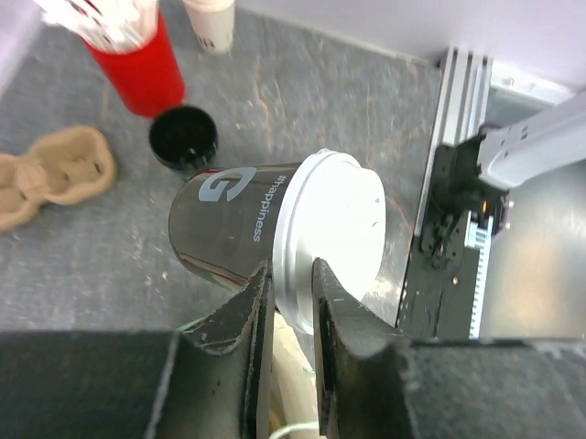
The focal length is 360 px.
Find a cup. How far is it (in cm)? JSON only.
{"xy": [240, 219], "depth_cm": 16.0}
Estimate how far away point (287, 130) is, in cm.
60.9
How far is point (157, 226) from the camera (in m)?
0.546
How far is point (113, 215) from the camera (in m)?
0.543
